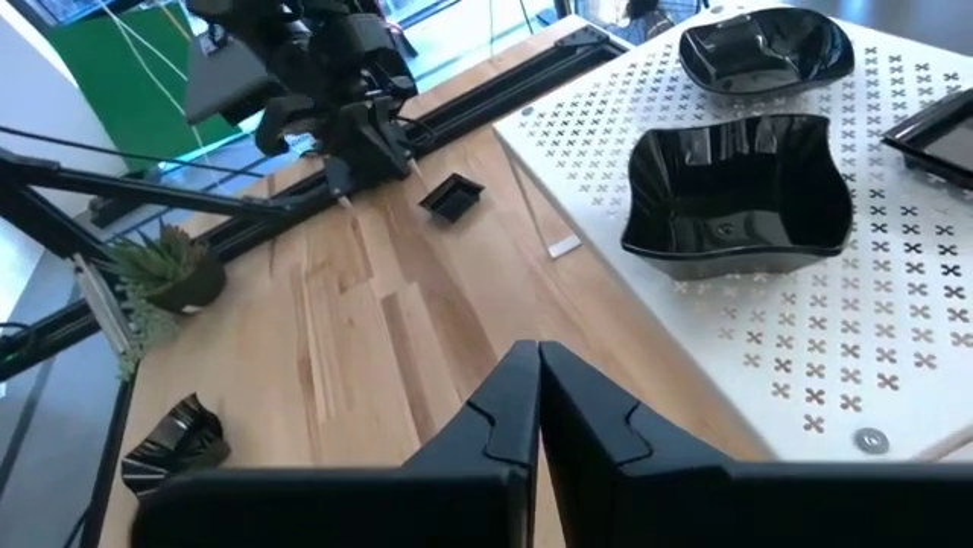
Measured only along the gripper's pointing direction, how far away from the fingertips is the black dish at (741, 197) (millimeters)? about 153 millimeters
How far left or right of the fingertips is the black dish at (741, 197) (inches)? 4.5 inches right
